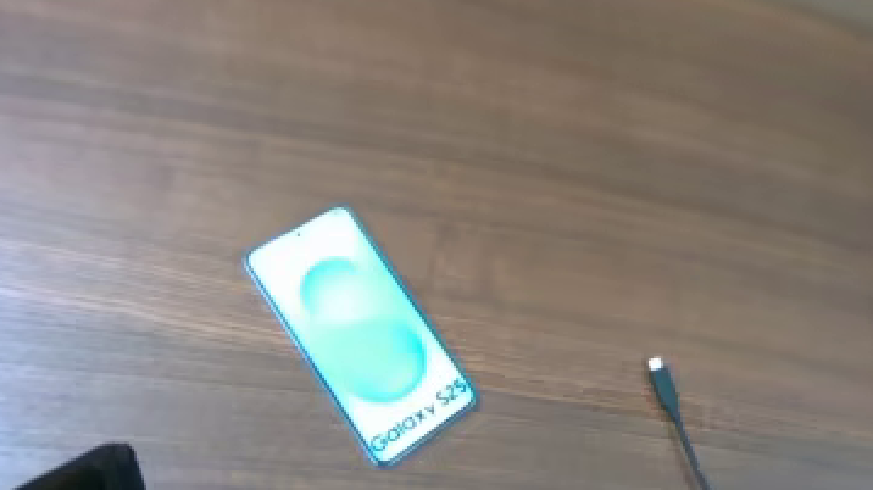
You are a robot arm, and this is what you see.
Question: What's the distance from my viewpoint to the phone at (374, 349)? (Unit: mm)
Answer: About 455 millimetres from the camera.

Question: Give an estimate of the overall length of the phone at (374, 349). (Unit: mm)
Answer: That's around 146 millimetres.

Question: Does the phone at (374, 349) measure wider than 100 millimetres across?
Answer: Nope.

